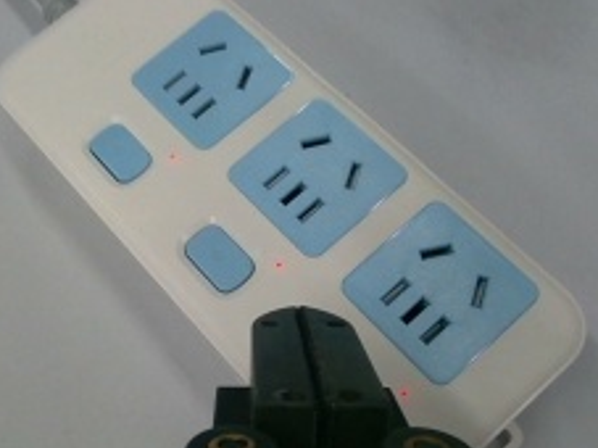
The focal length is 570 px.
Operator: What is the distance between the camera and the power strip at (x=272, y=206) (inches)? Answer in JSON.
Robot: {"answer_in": 5.7}
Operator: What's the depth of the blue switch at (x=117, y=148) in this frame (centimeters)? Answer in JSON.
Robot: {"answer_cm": 15.6}
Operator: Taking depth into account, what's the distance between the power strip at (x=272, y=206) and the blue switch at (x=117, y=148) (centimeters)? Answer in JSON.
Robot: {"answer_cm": 4.6}
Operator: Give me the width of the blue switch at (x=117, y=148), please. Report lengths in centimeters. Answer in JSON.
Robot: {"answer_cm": 1.1}
